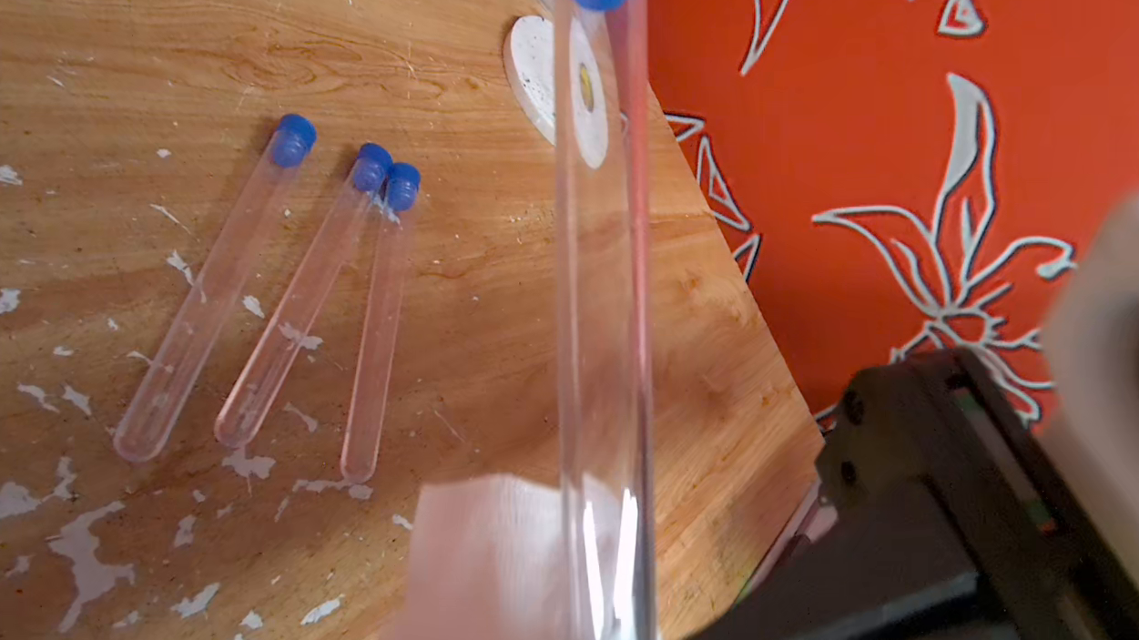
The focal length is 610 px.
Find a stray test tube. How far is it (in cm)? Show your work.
Position in the image: (404, 177)
Edge pixels: (356, 483), (405, 163)
Size in the image = √((405 - 356)² + (483 - 163)²) = 324 px
Physical size ≈ 15.6 cm
Depth = focal length × physical size / size in the image = 610 × 15.6 / 324 = 29.4 cm
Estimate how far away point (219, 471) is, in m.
0.220
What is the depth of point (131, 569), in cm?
19.2
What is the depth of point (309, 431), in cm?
24.8
